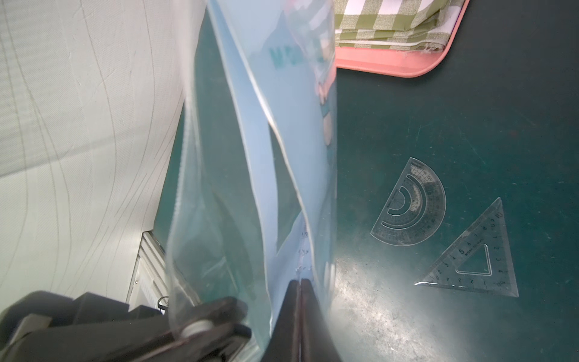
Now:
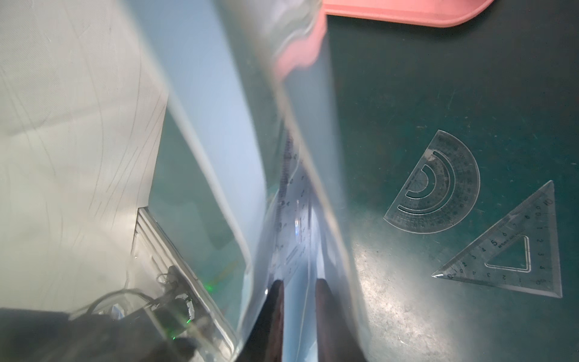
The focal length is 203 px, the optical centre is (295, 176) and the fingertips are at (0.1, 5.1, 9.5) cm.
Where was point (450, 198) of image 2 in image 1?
[423, 214]
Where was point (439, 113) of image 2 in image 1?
[410, 143]
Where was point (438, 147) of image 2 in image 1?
[410, 171]
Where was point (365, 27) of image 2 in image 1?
[349, 75]
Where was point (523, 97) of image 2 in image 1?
[472, 131]
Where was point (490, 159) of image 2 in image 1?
[452, 180]
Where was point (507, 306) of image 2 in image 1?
[477, 307]
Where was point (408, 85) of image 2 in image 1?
[384, 121]
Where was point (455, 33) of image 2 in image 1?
[417, 81]
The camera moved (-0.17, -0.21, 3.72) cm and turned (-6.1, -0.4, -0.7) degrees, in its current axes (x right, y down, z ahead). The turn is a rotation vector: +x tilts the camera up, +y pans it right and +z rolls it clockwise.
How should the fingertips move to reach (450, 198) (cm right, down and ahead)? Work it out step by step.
In image 1: (423, 214)
Lens distortion: small
Corrected for the turn = (423, 214) rotated by (6.1, 0.4, 0.7) degrees = (423, 194)
Parallax in x = 423 - 450 = -27 px
Pixels from centre = 423 - 295 = 128 px
Depth = (focal length · move right - pixels from centre · move ahead) / parallax = (203 · (-0.17) - 128 · 3.72) / (-27) = (-34.51 - 476.16) / (-27) = -510.67 / (-27) = 18.9 cm
Right of the camera = (x - centre x) · depth / focal length = (450 - 295) · 18.9 / 203 = 14.4 cm
Down from the camera = (y - centre y) · depth / focal length = (198 - 176) · 18.9 / 203 = 2.0 cm
From the fingertips = (right, down, depth) - fingertips = (14.4, 2.0, 18.9) - (0.1, 5.1, 9.5) = (14.3, -3.1, 9.4) cm
Between the fingers? no
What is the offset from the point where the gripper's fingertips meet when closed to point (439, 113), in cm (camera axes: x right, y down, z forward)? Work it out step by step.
In image 1: (410, 143)
Lens distortion: small
Corrected for the turn = (410, 143) rotated by (6.1, 0.4, 0.7) degrees = (415, 122)
Parallax in x = 415 - 439 = -24 px
Pixels from centre = 415 - 295 = 120 px
Depth = (focal length · move right - pixels from centre · move ahead) / parallax = (203 · (-0.17) - 120 · 3.72) / (-24) = (-34.51 - 446.4) / (-24) = -480.91 / (-24) = 20.0 cm
Right of the camera ≈ 14.1 cm
Down from the camera ≈ -5.8 cm
From the fingertips = (right, down, depth) - fingertips = (14.1, -5.8, 20.0) - (0.1, 5.1, 9.5) = (14.0, -10.9, 10.5) cm
Between the fingers? no
